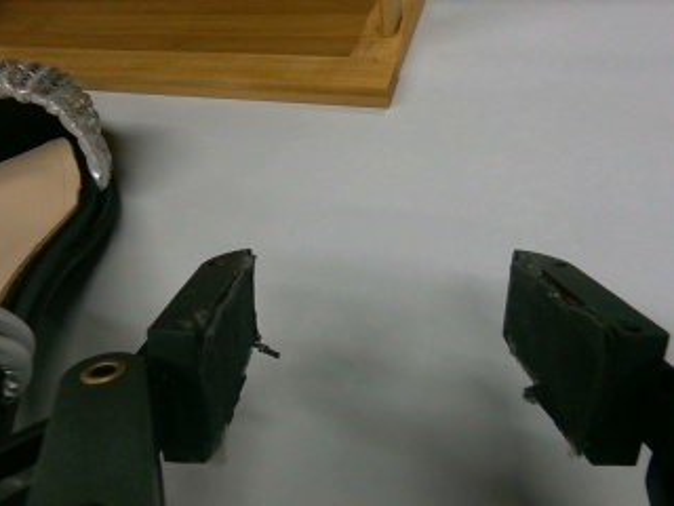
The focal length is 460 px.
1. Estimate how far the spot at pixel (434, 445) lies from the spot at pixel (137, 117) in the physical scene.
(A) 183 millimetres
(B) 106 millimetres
(A)
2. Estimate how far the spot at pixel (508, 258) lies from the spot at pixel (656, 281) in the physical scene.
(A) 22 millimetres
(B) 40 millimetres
(B)
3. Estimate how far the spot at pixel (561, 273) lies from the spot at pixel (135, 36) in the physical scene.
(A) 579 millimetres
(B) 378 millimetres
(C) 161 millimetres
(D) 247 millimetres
(D)
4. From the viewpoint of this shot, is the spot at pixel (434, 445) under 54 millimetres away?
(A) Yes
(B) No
(B)
